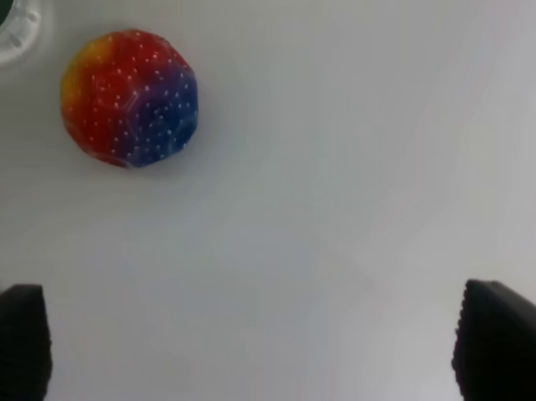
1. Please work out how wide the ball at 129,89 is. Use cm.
6.4 cm
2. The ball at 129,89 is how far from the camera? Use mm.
268 mm
